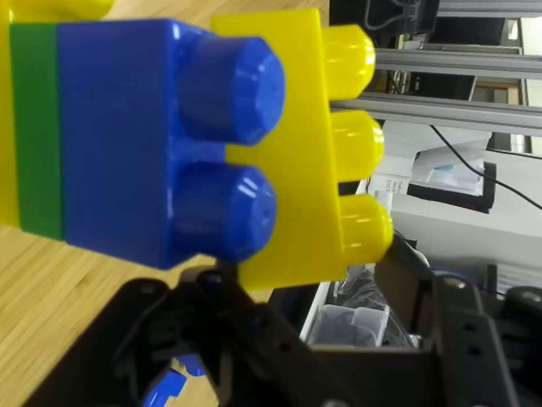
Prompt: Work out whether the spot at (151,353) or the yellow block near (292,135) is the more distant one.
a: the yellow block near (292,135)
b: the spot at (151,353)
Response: a

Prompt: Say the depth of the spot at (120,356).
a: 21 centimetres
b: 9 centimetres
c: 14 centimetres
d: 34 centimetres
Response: b

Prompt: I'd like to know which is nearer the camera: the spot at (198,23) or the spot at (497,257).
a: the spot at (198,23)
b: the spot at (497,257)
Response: a

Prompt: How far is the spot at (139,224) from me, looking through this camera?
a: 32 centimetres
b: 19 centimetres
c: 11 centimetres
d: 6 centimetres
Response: c

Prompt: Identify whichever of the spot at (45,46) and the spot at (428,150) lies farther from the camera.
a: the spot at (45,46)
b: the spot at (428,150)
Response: b

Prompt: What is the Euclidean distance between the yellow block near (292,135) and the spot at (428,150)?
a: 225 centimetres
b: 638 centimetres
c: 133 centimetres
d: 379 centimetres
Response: c

